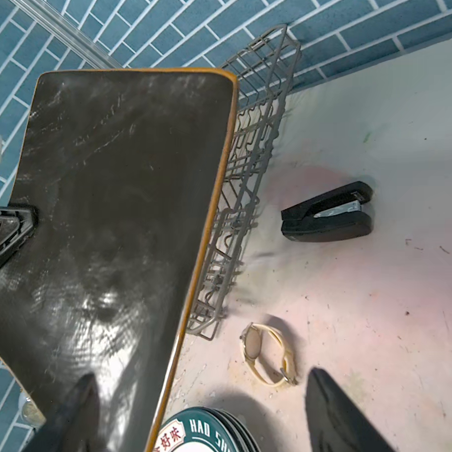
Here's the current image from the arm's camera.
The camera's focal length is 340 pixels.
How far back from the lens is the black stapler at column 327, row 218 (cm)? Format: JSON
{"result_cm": 36.2}
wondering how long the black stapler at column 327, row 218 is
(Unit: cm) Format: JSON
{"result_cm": 9.0}
